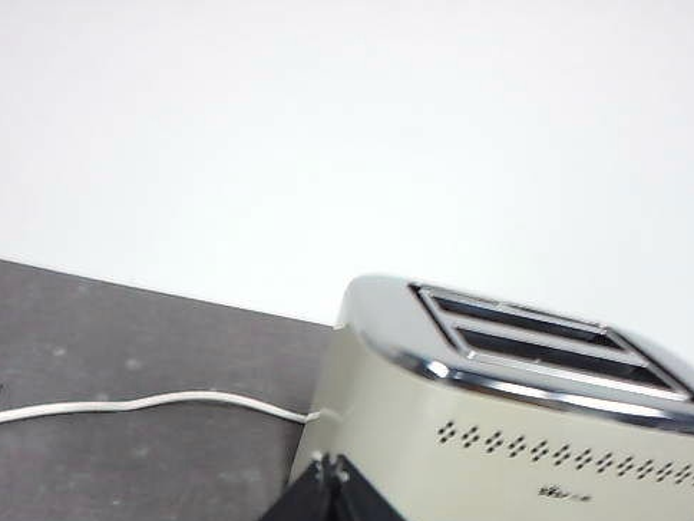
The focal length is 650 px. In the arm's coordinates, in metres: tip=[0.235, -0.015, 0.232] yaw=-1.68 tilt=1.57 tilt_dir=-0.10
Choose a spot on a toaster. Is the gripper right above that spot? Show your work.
Toaster: at (535, 460)
Going straight down, the gripper lands: below the image
Error right in the image ~ 0.131 m
Error up in the image ~ 0.188 m
Image right, in the arm's axes = (cos(yaw), sin(yaw)) = (cos(-1.68), sin(-1.68)) = (-0.109, -0.994)
Image up, in the arm's axes = (-sin(yaw), cos(yaw)) = (0.994, -0.109)
Move = error right * image right + error up * image up = 0.131 * (-0.109, -0.994) + 0.188 * (0.994, -0.109) = (0.173, -0.151) m
Goal = tip + move = (0.235, -0.015) + (0.173, -0.151) = (0.408, -0.166) m
Length of the move = sqrt(0.173**2 + (-0.151)**2) = 0.230 m
Lined up (within 0.02 m)? 0.230 >= 0.02, so no
